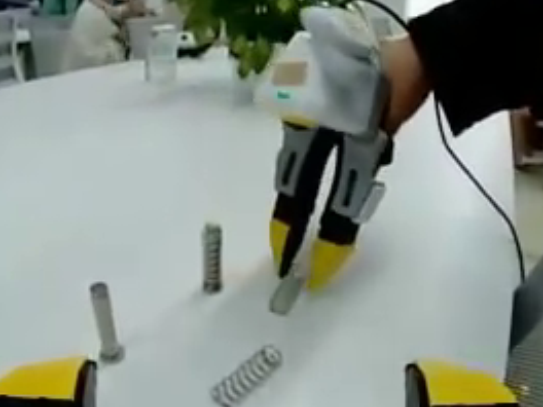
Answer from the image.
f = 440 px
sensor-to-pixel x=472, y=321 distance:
31.3 cm
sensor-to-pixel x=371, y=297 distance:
34.3 cm
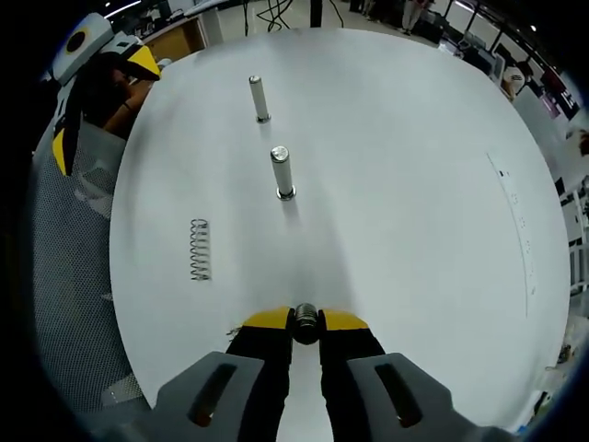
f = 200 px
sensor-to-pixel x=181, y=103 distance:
21.3 cm
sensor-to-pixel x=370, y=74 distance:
22.7 cm
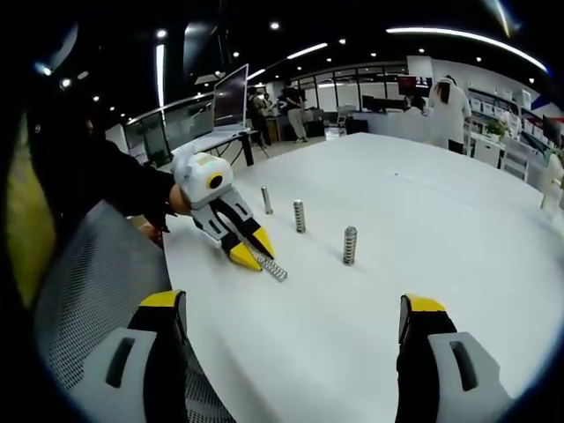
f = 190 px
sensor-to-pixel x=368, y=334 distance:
15.3 cm
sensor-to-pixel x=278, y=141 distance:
466.4 cm
